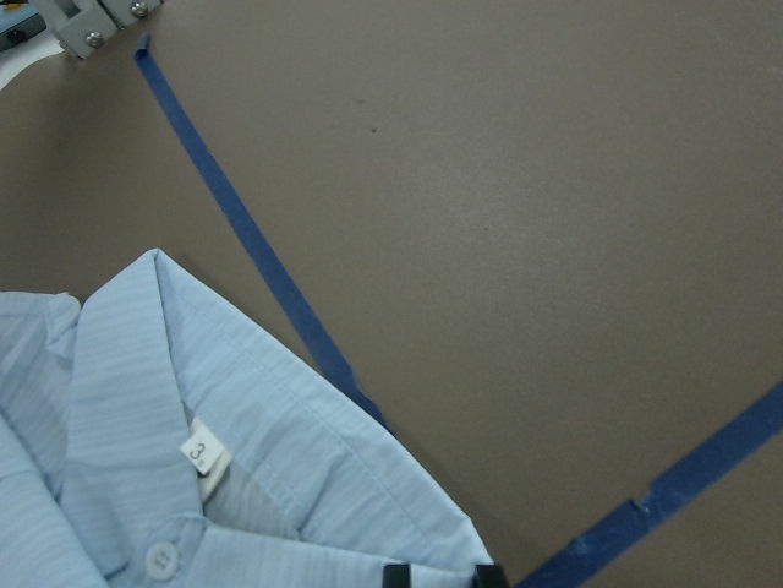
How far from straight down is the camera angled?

about 32°

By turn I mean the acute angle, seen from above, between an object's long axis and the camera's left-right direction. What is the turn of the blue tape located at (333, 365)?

about 59°

